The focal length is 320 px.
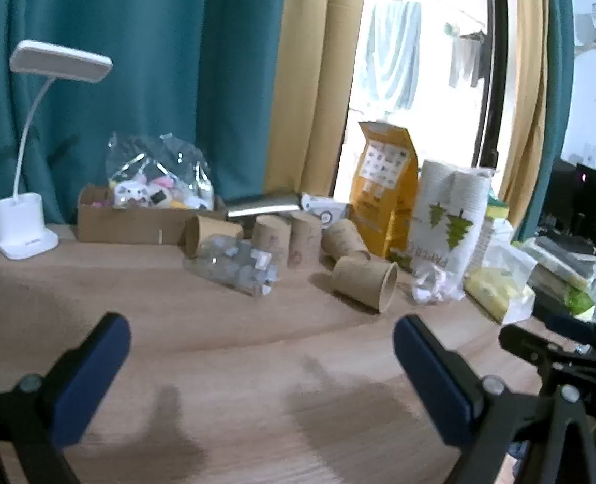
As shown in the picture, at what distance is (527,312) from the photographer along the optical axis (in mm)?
450

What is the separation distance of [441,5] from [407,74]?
0.74m

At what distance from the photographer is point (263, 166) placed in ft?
1.99

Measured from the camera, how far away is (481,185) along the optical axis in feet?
1.55

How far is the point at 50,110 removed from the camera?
0.40 metres

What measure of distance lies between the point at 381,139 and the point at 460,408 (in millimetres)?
607

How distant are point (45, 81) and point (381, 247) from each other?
71.5 cm

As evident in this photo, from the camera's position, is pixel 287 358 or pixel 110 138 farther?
pixel 110 138

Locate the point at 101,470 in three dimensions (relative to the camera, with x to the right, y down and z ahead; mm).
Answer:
(-134, 169, 152)

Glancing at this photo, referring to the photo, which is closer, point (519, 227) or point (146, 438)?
point (146, 438)

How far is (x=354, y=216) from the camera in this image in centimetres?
69.3

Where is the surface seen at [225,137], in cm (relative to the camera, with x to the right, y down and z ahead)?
(-13.1, -19.4, 55.7)

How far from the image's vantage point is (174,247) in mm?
508

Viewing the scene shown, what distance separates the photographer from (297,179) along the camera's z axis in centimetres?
66.5

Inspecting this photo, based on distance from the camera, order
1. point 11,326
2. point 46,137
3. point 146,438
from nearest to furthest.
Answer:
point 146,438 → point 11,326 → point 46,137

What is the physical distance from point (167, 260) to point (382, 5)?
1.88 metres

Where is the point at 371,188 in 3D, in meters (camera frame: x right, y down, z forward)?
(0.153, -0.108, 0.640)

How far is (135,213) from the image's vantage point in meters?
0.46

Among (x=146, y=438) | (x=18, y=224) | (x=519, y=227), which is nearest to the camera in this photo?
(x=146, y=438)

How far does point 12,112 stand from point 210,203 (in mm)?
412

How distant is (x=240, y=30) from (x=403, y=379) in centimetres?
57.9

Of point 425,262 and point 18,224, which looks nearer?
point 18,224

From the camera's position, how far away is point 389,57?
152.8 cm
